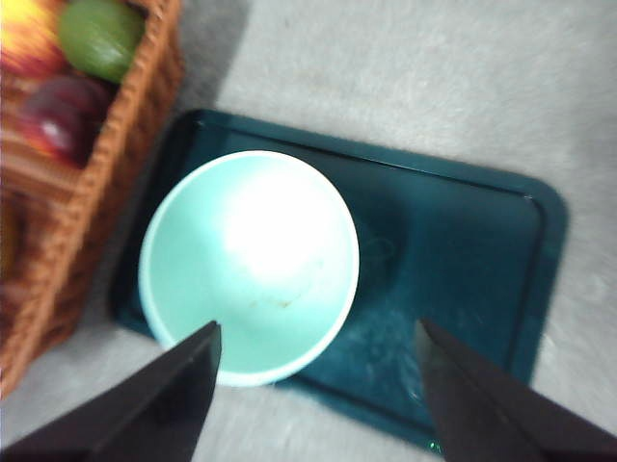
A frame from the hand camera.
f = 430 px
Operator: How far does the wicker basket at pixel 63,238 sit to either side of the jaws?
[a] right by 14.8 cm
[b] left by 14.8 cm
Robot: b
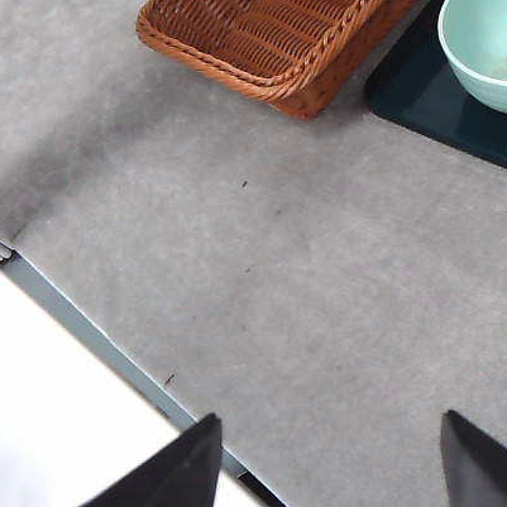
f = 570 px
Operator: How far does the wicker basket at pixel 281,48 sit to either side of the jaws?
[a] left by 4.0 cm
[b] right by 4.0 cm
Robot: a
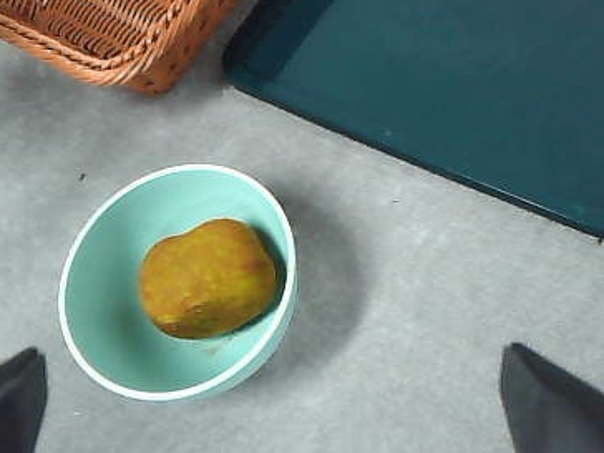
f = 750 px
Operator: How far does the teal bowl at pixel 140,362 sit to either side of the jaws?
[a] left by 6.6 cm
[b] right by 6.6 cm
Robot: a
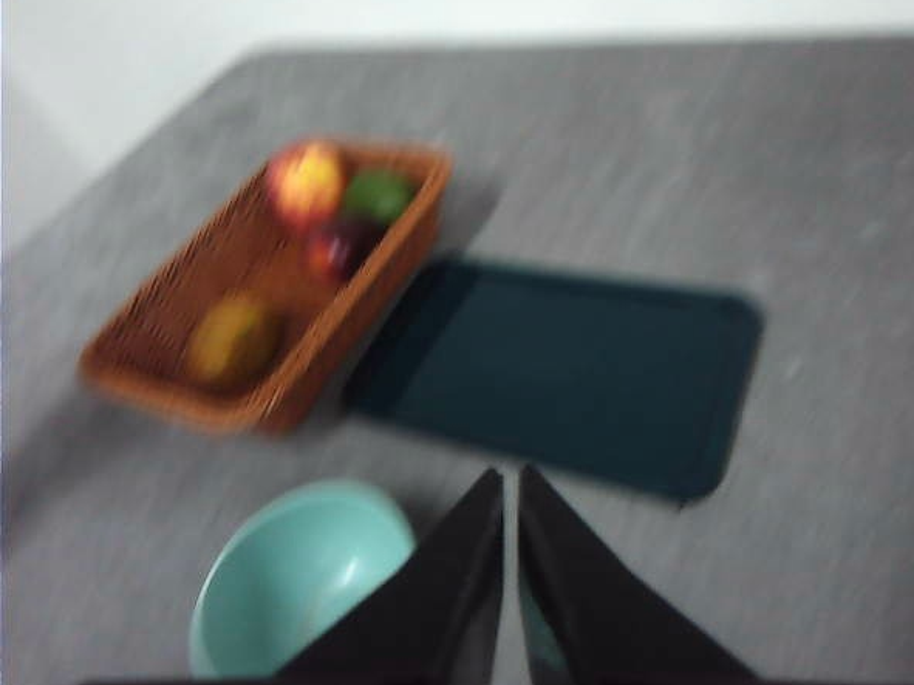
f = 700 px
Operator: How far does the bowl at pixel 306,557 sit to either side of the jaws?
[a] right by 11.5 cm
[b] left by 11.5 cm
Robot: b
